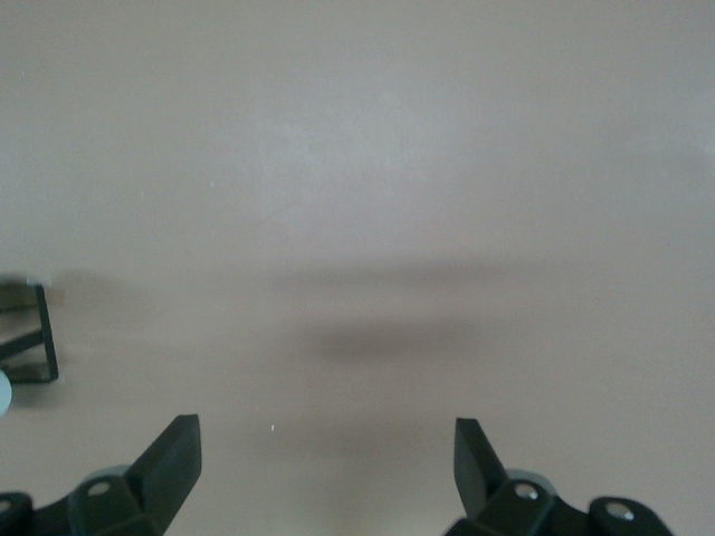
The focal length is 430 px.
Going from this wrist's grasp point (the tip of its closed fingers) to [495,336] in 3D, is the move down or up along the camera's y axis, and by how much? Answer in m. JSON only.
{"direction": "down", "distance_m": 0.027}

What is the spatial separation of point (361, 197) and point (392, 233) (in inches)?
2.34

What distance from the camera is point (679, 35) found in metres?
0.495

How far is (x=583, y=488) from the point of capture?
594mm

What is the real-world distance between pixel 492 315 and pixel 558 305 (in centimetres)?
8.5

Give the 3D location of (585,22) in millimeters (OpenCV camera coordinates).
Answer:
(260, -285, 494)

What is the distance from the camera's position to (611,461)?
1.924 ft

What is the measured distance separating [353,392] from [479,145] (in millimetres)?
352

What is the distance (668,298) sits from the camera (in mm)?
547

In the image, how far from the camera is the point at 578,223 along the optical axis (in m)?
0.533

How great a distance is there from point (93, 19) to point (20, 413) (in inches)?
20.30

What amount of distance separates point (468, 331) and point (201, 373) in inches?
13.96

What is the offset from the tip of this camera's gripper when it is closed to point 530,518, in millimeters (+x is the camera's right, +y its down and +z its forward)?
(48, -4, -69)

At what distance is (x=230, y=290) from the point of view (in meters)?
0.551

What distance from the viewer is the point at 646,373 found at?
0.565 m

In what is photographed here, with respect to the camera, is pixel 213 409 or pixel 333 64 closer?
pixel 333 64

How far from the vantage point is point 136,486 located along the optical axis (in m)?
0.113

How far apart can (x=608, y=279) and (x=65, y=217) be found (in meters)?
0.688

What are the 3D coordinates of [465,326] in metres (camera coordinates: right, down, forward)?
(0.135, 0.073, 0.556)

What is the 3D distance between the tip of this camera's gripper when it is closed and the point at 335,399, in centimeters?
42.7

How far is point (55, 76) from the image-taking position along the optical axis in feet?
1.667

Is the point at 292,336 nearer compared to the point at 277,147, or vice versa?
the point at 277,147

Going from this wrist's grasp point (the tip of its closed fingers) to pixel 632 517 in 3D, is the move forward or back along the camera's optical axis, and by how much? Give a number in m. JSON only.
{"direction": "back", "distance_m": 0.072}

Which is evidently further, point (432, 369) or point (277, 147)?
point (432, 369)

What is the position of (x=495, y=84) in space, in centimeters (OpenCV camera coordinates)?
(15.9, -21.9, 50.6)
